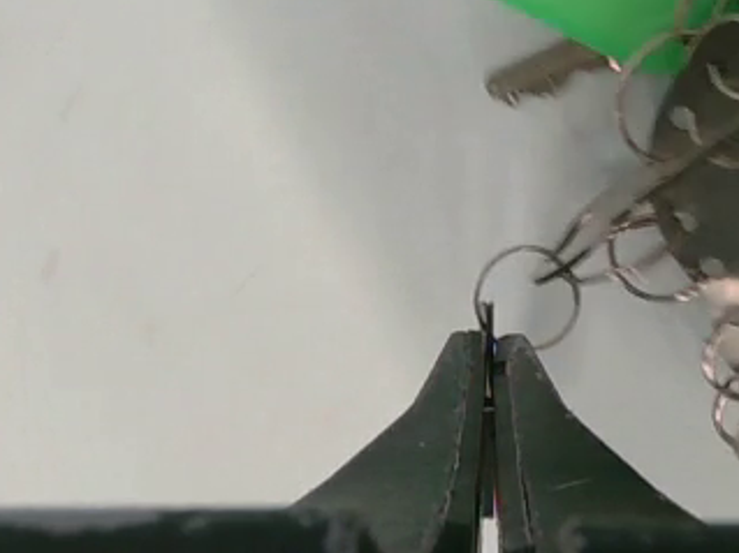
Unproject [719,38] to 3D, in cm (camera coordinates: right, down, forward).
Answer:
(5.3, -3.6, 13.0)

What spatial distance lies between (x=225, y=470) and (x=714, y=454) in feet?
0.487

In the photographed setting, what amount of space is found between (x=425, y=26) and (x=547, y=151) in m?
0.034

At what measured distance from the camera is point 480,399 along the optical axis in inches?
4.38

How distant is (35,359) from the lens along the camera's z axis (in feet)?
0.988

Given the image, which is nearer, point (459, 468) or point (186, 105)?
point (459, 468)

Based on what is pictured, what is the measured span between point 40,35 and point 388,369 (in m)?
0.118

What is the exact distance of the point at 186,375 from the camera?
26.4 centimetres

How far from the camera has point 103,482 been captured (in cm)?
31.4

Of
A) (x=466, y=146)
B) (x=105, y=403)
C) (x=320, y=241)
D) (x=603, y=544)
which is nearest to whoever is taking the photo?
(x=603, y=544)

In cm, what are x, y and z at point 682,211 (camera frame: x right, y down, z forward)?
(5.5, -1.1, 15.3)

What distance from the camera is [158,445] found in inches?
11.28

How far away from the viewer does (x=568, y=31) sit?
14.3 cm

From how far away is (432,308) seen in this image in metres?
0.204

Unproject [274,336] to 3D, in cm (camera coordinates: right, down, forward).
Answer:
(-2.3, 1.5, 23.6)

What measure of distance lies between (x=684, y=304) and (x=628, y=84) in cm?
4.3

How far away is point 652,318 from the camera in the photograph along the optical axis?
17.3 cm

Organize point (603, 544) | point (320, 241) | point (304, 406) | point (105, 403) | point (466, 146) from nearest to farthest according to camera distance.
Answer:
1. point (603, 544)
2. point (466, 146)
3. point (320, 241)
4. point (304, 406)
5. point (105, 403)

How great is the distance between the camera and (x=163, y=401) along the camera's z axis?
10.84 inches

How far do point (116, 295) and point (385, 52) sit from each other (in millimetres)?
121

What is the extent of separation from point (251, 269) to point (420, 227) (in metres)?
0.053

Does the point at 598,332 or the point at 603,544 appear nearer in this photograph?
the point at 603,544

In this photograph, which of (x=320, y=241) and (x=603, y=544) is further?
(x=320, y=241)
